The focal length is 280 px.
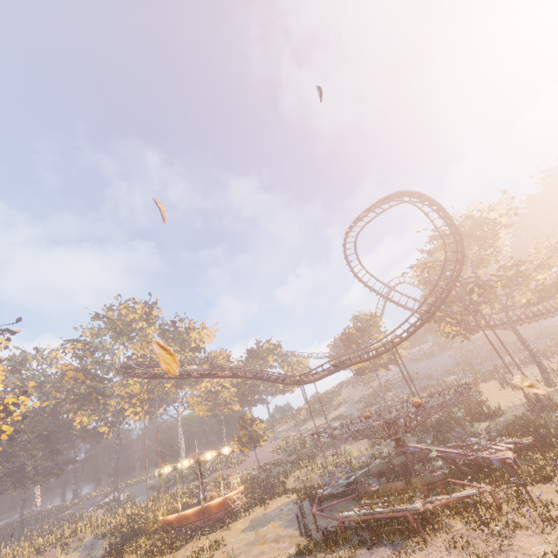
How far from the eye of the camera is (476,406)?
28141 millimetres

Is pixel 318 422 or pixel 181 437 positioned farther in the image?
pixel 181 437

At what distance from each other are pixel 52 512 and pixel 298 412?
5332 centimetres

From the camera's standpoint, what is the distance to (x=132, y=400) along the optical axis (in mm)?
58812

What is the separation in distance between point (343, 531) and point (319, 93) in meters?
15.7

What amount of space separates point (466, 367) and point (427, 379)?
7.21 m

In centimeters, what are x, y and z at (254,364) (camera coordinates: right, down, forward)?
(-548, 1875, 6153)

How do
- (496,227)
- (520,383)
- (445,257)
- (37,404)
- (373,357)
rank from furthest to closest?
1. (37,404)
2. (496,227)
3. (373,357)
4. (445,257)
5. (520,383)

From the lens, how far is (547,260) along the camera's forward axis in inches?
1136

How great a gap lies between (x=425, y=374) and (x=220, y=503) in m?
44.9

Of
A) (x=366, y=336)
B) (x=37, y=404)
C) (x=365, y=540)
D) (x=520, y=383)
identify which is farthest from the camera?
(x=37, y=404)

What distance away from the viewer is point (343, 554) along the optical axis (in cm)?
1038

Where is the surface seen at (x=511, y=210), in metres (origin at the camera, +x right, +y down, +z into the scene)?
(26.99, -7.95, 32.41)

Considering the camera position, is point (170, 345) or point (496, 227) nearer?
point (496, 227)

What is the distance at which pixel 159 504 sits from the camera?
1331 inches

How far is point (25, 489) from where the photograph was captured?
4716cm

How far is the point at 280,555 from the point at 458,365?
49752 mm

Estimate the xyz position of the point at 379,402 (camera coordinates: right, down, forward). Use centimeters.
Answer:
(1850, 2266, 5125)

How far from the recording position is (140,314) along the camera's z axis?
7044 cm

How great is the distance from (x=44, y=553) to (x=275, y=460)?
27000 millimetres

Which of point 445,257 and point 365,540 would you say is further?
point 445,257

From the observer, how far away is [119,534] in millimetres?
28422

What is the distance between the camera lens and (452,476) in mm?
14562
